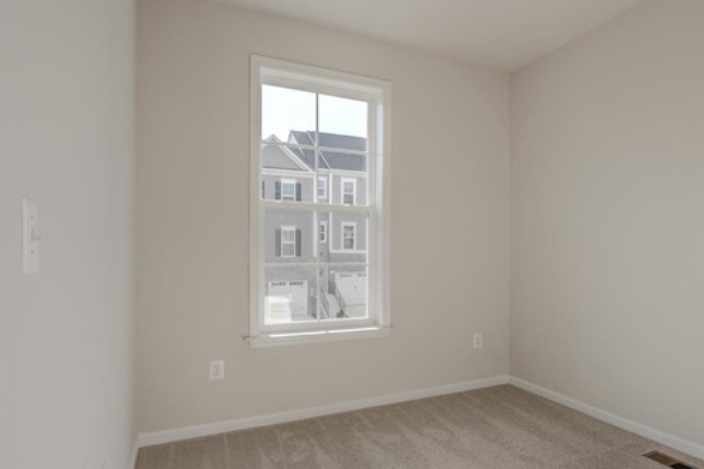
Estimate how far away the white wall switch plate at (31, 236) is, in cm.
78.7
